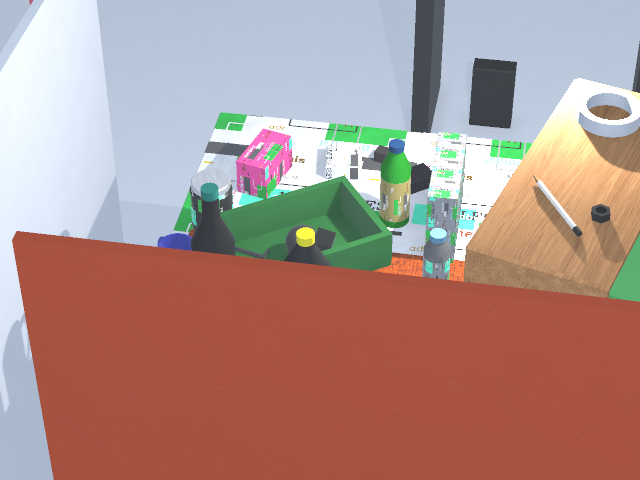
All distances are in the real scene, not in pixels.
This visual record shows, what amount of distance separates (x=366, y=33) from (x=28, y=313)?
288.5 cm

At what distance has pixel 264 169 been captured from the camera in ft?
9.736

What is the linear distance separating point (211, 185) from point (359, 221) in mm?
440

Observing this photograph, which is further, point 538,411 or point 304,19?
point 304,19

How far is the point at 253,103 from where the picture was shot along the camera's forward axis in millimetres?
4577

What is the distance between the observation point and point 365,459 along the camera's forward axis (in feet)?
7.296

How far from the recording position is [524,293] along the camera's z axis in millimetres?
1981

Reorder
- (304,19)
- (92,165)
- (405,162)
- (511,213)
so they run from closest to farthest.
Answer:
(511,213)
(405,162)
(92,165)
(304,19)

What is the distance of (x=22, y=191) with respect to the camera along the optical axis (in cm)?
281.8

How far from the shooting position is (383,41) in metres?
4.841

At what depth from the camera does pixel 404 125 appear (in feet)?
14.716

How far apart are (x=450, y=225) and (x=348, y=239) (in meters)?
0.217

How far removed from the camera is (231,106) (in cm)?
456.5

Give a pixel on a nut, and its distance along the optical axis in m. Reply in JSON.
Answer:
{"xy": [600, 213], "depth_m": 2.209}

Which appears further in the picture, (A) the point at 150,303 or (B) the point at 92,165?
(B) the point at 92,165

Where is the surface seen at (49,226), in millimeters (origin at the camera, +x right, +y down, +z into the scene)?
(-534, -27, 2997)

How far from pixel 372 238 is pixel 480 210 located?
0.292 metres

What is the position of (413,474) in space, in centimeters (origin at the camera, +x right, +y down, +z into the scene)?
(13.7, 34.4, 222.6)
